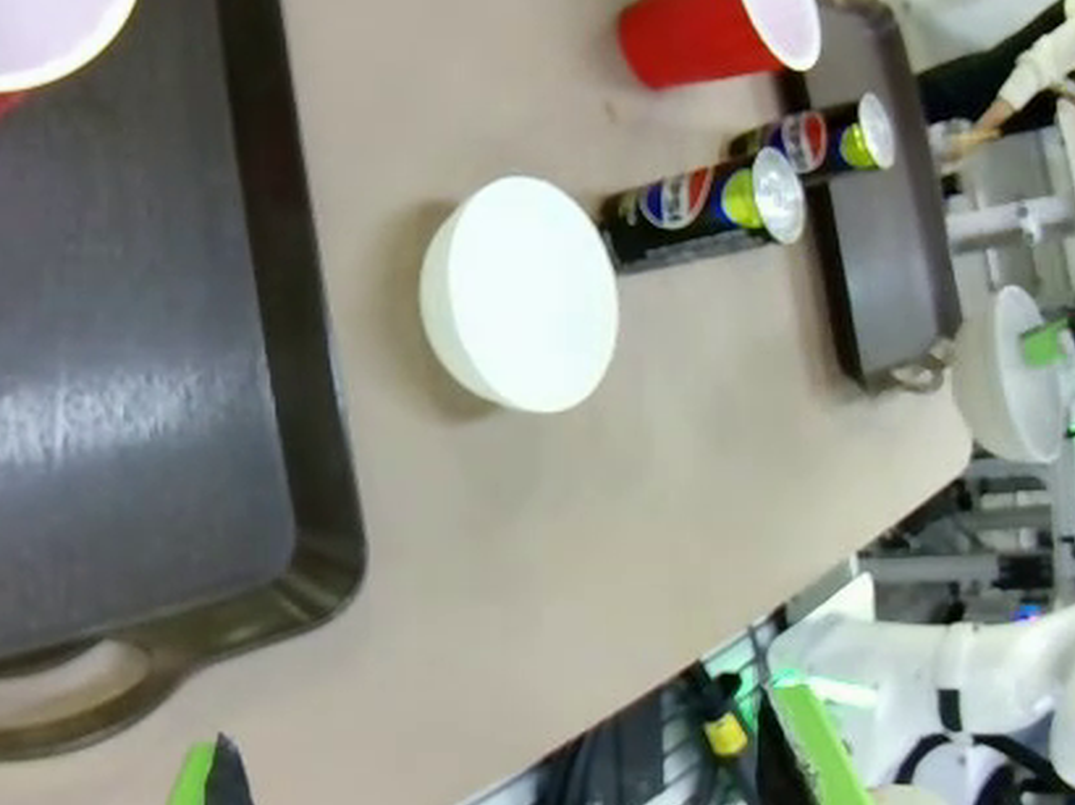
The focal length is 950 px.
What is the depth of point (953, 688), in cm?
81.4
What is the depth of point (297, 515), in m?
0.40
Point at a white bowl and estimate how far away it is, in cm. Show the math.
Location: (520, 276)
Edges: (519, 176), (519, 407)
Size in pixels = 407 - 176 = 231 px
Physical size: about 11.0 cm
Depth = focal length * physical size / size in pixels = 950 * 11.0 / 231 = 45.2 cm
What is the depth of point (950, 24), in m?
3.50
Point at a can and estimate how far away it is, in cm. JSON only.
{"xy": [730, 208], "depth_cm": 48.4}
